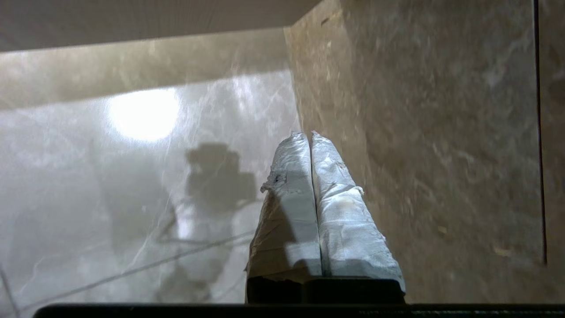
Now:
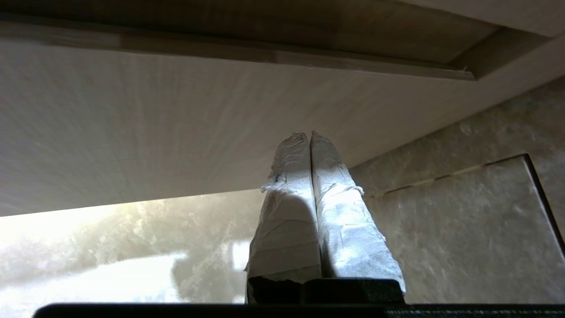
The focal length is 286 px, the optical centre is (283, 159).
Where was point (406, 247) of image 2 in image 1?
[400, 28]
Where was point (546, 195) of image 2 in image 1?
out of view
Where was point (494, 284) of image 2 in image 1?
[468, 33]
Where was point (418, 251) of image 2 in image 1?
[410, 27]
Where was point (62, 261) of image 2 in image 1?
[92, 76]
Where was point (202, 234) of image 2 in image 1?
[212, 58]
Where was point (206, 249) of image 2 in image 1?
[218, 72]
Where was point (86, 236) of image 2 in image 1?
[106, 55]
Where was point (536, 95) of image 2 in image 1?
out of view
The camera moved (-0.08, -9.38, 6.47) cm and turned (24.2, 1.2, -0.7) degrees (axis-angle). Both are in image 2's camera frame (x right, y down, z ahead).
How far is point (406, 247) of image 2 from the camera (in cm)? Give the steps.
Match in image 1: (400, 28)
Lens distortion: small
With the camera's turn undone = (400, 28) rotated by (-24.2, -1.2, 0.7) degrees = (384, 159)
Parallax in y = 159 - 247 = -88 px
Pixels from centre = 159 - 159 = 0 px
Depth = (focal length · move down - pixels from centre · move ahead) / parallax = (286 · (-9.38) - 0 · 6.47) / (-88) = (-2682.68 - 0) / (-88) = -2682.68 / (-88) = 30.5 cm
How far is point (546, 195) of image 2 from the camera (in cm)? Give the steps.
Match in image 1: out of view, so can't triangulate
Estimated depth ≈ 18.8 cm
